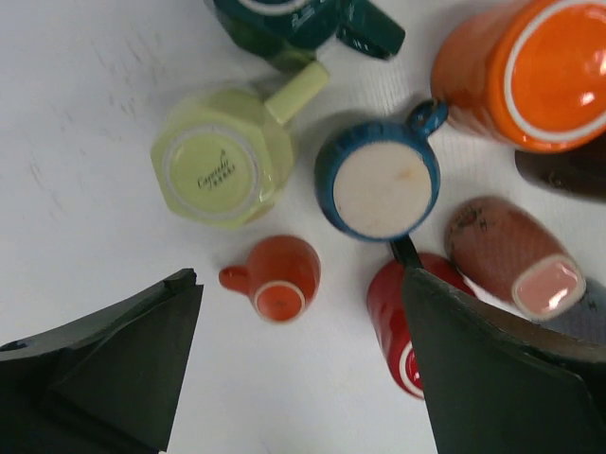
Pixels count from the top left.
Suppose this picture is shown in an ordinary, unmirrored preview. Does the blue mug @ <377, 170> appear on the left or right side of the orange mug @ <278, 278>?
Right
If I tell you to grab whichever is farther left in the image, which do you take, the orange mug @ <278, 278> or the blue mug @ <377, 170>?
The orange mug
